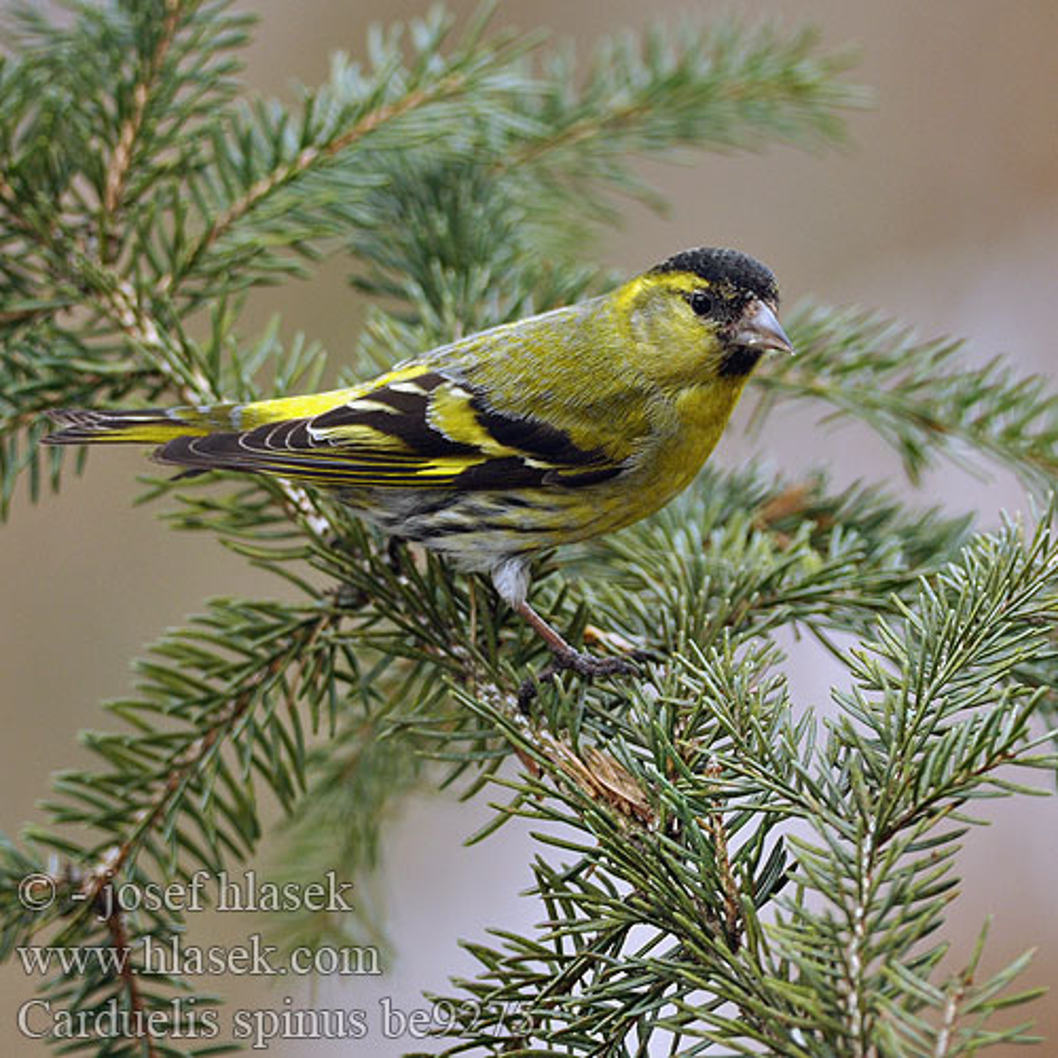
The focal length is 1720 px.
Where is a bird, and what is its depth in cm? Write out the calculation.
Location: (506, 426)
Edge pixels: (43, 439), (792, 350)
Size in pixels = √((792 - 43)² + (439 - 350)²) = 754 px
Actual size ≈ 11.8 cm
Depth = focal length · actual size / size in pixels = 1720 · 11.8 / 754 = 26.9 cm
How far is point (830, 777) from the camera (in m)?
0.184
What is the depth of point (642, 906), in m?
0.182
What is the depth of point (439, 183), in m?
0.288
